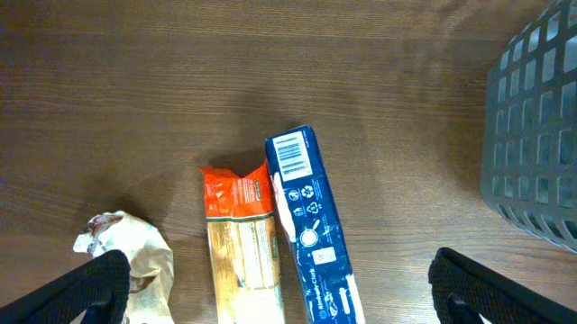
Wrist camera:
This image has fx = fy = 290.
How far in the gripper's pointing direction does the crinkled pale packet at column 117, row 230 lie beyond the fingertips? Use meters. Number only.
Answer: 0.186
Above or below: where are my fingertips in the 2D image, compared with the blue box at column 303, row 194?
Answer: below
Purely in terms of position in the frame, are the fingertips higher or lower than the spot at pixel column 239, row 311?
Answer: higher
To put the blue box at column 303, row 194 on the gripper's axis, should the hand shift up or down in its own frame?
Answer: down
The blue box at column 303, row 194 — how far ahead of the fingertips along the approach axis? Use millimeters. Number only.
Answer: 180
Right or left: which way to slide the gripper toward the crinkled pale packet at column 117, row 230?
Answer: left
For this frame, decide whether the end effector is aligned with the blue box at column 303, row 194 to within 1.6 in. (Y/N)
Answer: N
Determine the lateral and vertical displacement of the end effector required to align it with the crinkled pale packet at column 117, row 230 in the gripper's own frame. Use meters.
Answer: 0.191 left; 0.139 down
